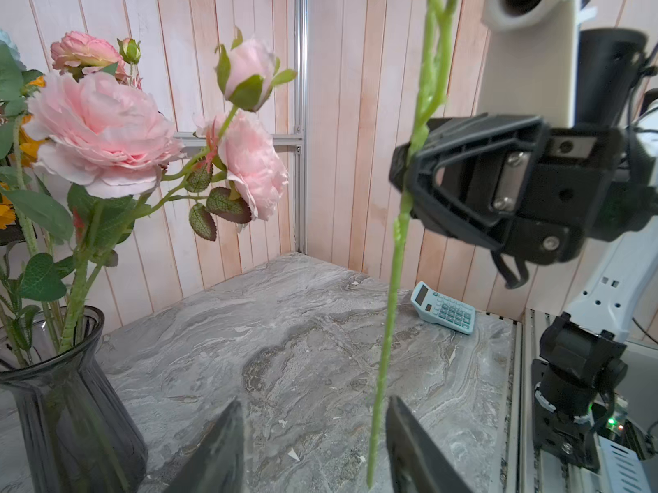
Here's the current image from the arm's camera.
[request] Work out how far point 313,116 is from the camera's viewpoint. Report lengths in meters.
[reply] 0.904 m
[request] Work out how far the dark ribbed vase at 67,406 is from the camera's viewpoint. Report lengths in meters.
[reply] 0.246 m
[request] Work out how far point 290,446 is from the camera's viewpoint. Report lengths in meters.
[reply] 0.375 m
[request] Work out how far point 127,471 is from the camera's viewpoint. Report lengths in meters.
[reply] 0.293 m
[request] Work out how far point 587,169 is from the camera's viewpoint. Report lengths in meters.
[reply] 0.133 m
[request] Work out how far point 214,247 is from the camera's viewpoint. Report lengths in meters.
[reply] 0.754 m
